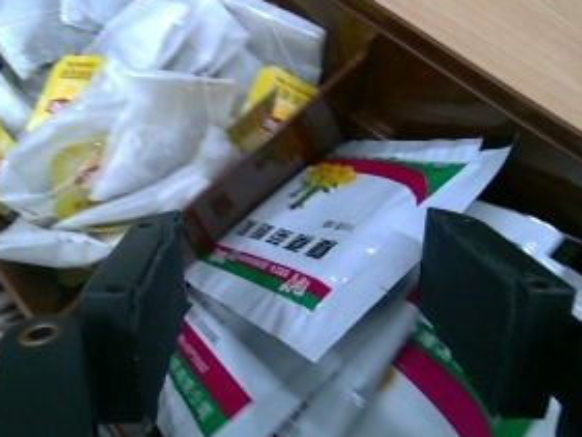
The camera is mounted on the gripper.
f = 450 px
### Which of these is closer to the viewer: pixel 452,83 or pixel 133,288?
pixel 133,288

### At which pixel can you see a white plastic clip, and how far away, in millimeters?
not in view

